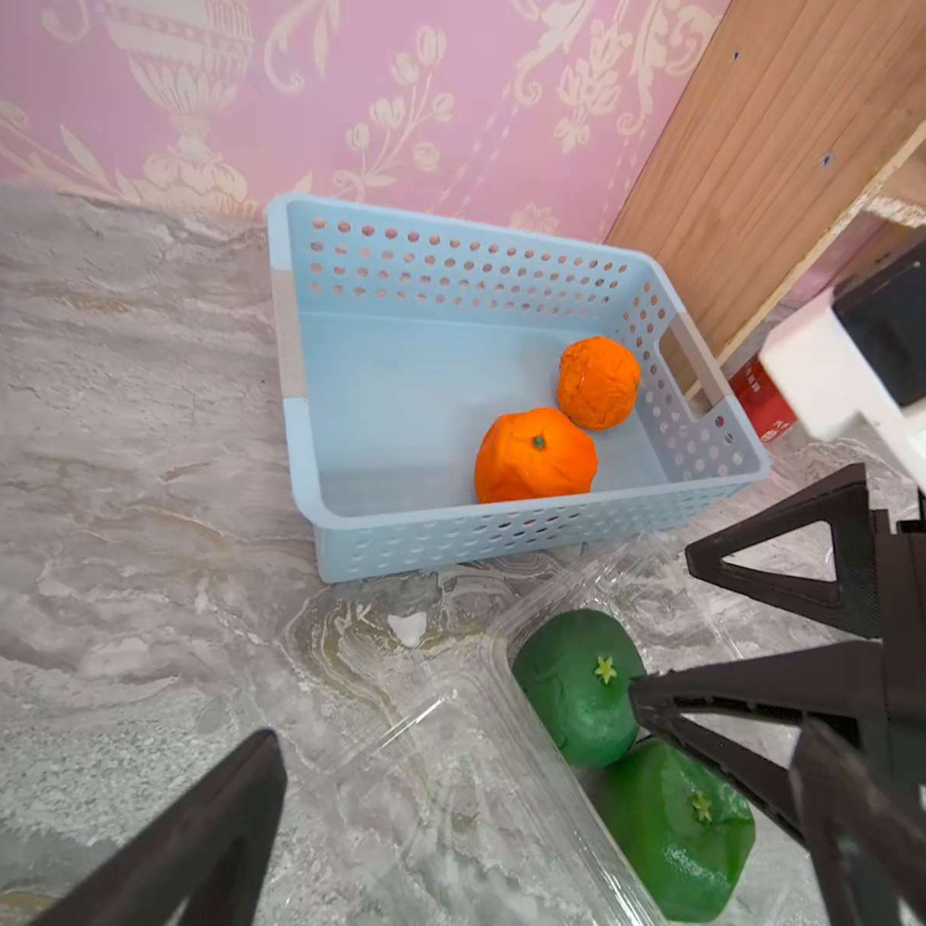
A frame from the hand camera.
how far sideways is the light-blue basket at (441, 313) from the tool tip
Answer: Left 7.8 cm.
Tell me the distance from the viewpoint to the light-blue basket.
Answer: About 40.6 cm.
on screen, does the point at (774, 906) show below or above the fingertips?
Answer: Below.
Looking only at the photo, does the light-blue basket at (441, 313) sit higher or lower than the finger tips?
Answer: Higher.
